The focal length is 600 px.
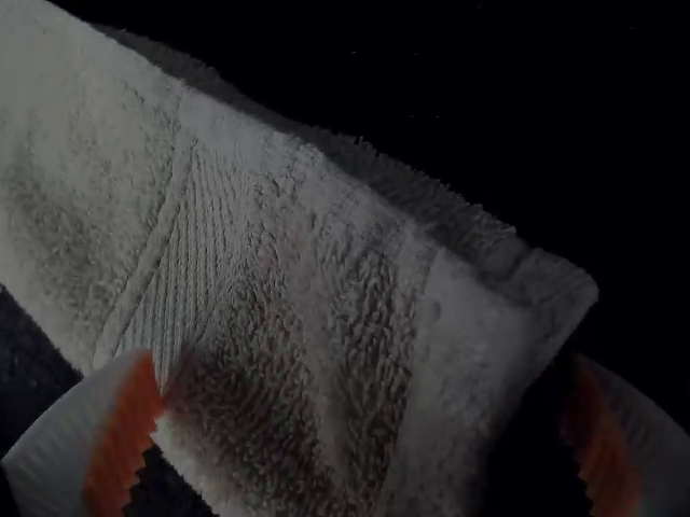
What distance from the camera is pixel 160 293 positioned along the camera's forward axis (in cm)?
14.5

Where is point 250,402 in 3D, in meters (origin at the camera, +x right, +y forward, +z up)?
(-0.023, 0.132, -0.030)

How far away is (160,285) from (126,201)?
2.6 centimetres

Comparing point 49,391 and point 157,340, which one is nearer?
point 157,340

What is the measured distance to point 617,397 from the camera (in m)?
0.107

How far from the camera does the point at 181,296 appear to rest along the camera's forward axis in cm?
14.2

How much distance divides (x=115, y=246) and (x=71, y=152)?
0.036 m

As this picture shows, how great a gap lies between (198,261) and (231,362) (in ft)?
0.084

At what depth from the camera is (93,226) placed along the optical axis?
0.512ft

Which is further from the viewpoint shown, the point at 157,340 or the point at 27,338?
the point at 27,338

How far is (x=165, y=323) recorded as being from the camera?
0.473 ft

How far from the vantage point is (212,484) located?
0.443 feet

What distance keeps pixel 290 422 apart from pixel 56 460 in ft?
0.179

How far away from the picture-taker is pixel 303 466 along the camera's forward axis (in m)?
0.126

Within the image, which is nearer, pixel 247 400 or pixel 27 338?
pixel 247 400

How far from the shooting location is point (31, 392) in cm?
19.9

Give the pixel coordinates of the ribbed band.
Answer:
(184, 241)

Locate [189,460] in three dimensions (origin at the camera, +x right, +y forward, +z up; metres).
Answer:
(-0.041, 0.138, -0.048)
